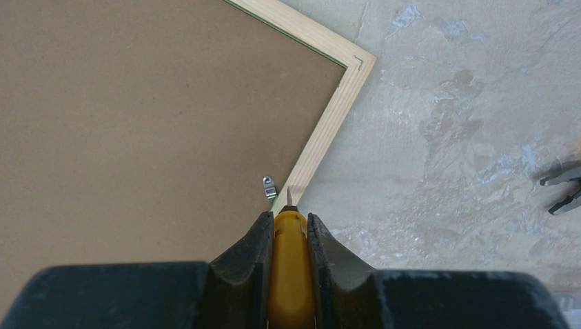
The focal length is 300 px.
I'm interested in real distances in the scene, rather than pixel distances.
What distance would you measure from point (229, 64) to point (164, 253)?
15.5 centimetres

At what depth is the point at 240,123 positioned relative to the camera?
0.719 ft

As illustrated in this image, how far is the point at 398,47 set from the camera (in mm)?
216

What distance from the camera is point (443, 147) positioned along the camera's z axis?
0.748ft

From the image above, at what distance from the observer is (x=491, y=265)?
245 mm

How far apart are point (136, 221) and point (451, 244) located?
0.834 ft

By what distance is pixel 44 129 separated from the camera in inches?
8.78

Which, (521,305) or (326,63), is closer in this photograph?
(521,305)

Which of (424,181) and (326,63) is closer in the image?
(326,63)

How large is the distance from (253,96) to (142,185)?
0.357 ft

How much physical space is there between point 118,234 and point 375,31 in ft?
0.816

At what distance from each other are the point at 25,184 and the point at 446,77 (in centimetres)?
32.9

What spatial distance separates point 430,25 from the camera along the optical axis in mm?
213

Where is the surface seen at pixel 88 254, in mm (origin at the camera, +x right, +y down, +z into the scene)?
(-162, 72, 239)

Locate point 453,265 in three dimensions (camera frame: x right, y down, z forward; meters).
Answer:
(0.137, 0.085, 0.245)

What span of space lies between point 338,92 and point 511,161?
149 mm

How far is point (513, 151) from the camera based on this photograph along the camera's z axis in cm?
22.7

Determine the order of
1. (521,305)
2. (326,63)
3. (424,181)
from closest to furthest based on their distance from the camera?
(521,305), (326,63), (424,181)

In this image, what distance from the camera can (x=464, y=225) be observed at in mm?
239

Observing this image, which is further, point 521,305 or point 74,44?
point 74,44

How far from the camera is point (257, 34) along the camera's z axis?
0.683 ft

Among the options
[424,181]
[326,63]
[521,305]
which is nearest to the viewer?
[521,305]

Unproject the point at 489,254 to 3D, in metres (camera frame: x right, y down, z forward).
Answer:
(0.166, 0.075, 0.243)
